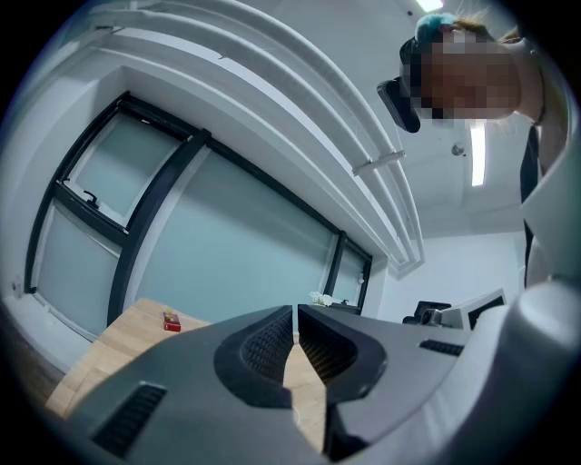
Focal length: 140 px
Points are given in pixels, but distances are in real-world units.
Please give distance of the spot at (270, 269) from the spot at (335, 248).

0.80m.

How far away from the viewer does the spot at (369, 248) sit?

1.77m.

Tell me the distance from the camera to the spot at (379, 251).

1.72m.

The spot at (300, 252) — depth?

1.23m.

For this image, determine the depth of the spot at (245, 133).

0.70m.

